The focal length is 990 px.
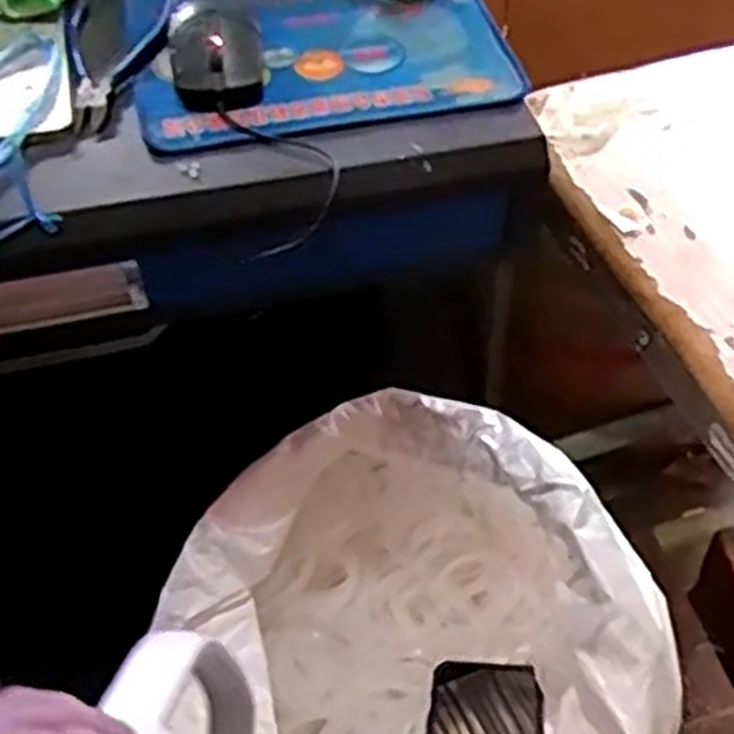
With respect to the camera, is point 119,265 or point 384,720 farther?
point 384,720

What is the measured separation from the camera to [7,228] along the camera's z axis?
0.583 m

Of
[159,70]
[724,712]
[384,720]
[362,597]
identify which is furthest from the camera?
[724,712]

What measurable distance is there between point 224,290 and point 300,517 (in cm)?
21.5

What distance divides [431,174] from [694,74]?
31.2 centimetres

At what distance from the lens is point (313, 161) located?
0.616 meters

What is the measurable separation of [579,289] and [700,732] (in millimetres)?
487

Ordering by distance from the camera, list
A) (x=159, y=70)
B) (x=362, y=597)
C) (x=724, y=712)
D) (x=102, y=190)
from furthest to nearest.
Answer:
1. (x=724, y=712)
2. (x=362, y=597)
3. (x=159, y=70)
4. (x=102, y=190)

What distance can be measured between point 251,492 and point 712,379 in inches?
14.53

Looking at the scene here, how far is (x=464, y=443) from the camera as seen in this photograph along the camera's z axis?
763mm

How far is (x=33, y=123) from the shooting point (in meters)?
0.625

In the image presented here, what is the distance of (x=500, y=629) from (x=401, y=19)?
0.467 m

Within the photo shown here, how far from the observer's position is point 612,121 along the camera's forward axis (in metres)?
0.747

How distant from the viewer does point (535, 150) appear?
62.7 centimetres

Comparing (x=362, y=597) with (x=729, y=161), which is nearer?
(x=729, y=161)

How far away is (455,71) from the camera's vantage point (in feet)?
2.197

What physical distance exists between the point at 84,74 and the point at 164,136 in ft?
0.254

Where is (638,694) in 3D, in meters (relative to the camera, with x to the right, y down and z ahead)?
(0.184, 0.221, 0.656)

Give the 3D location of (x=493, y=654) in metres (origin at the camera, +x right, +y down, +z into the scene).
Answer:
(0.098, 0.222, 0.757)

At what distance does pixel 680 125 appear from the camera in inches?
29.68

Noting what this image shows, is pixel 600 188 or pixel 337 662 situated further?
pixel 337 662

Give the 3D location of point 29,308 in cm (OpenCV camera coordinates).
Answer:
(-20.6, -3.6, 62.7)

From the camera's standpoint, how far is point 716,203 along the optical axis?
2.274 feet
